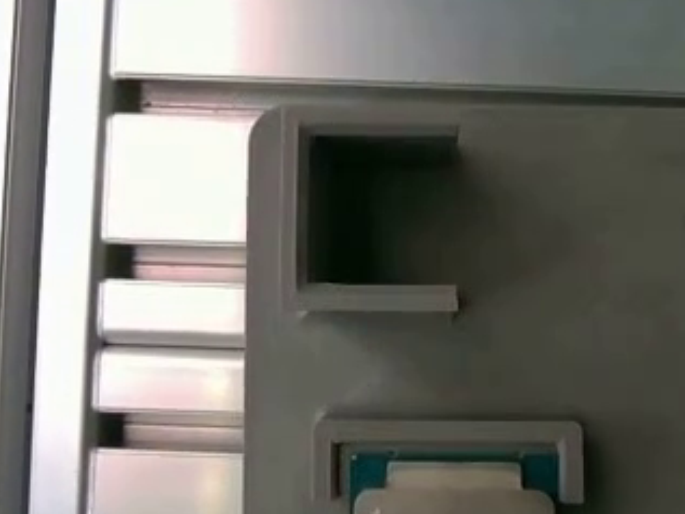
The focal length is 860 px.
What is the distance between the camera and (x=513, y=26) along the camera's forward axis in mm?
202

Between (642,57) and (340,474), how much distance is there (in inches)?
4.71

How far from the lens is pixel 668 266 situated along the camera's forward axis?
0.190 metres

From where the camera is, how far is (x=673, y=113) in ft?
0.629

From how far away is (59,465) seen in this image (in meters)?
0.209

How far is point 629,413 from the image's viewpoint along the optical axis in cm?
18.9

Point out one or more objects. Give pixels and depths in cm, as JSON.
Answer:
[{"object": "grey holder plate", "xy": [675, 379], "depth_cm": 18.8}]

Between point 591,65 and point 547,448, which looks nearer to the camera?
point 547,448

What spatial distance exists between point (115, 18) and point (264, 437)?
0.349ft

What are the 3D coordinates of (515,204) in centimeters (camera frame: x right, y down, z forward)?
(4.0, -1.2, 19.4)

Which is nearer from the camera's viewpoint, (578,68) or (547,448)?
(547,448)

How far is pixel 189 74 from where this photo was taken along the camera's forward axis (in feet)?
0.688

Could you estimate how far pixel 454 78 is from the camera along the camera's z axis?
7.97 inches

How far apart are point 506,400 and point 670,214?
0.057m

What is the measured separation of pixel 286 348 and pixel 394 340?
2.5 centimetres

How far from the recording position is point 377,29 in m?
0.205

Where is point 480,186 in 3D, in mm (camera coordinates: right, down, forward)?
(32, -16, 195)
